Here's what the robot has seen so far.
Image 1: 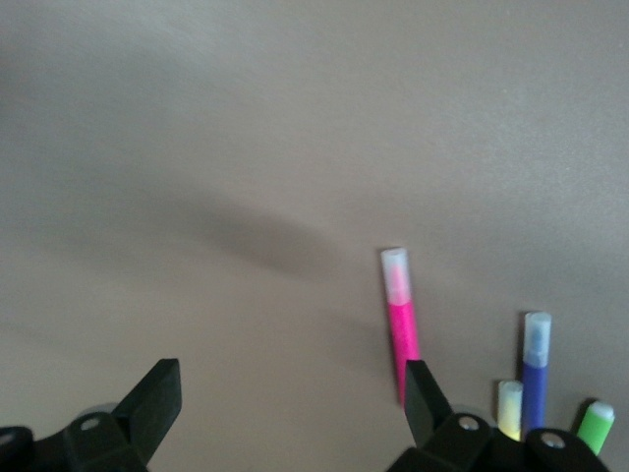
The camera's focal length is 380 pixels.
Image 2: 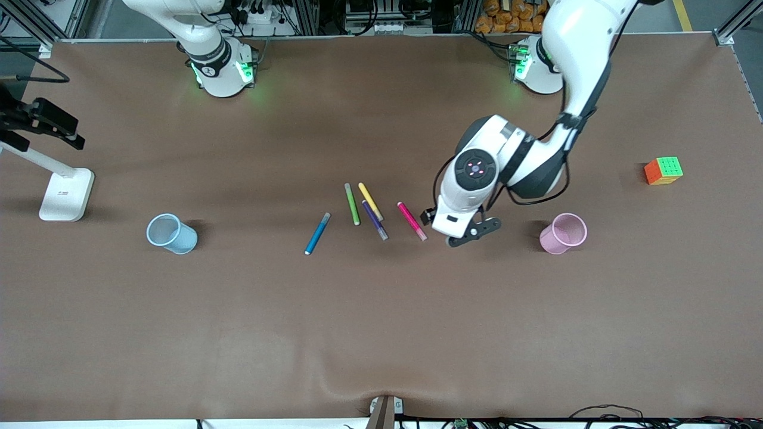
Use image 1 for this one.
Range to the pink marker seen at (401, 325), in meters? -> 0.261 m.
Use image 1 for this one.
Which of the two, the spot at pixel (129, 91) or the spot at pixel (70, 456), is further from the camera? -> The spot at pixel (129, 91).
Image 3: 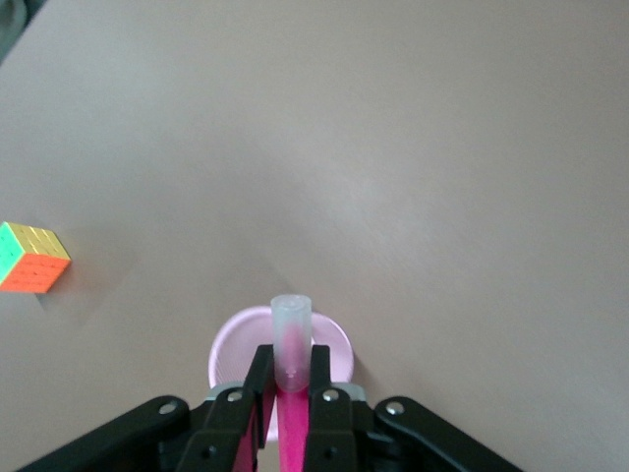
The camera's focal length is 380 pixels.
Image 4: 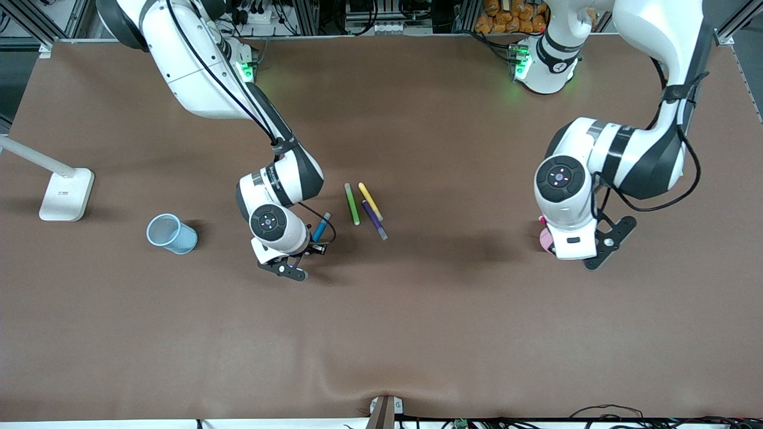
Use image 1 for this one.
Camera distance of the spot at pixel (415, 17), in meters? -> 0.211 m.
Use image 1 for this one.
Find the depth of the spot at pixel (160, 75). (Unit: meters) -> 0.230 m.
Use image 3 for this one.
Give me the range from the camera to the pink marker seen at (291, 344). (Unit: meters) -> 0.144 m.
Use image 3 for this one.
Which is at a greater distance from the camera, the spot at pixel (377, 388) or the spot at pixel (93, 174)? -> The spot at pixel (93, 174).
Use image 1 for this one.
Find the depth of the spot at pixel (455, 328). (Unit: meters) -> 0.266 m.
